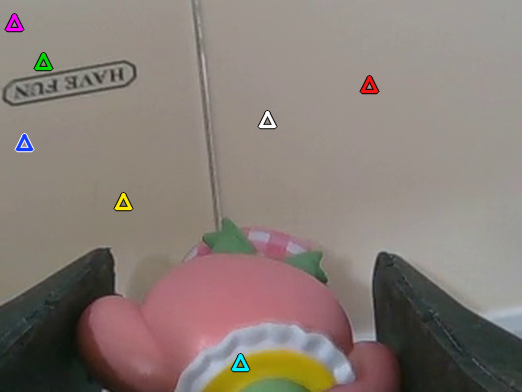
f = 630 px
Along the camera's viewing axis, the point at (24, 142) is 0.190m out.
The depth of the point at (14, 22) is 0.209m.
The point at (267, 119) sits 0.188m from the camera.
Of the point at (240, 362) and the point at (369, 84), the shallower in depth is the point at (240, 362).
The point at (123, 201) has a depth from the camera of 0.180m.
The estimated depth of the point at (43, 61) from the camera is 0.202m.
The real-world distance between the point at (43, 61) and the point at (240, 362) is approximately 0.140m.
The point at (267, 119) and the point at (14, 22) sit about 0.093m from each other.
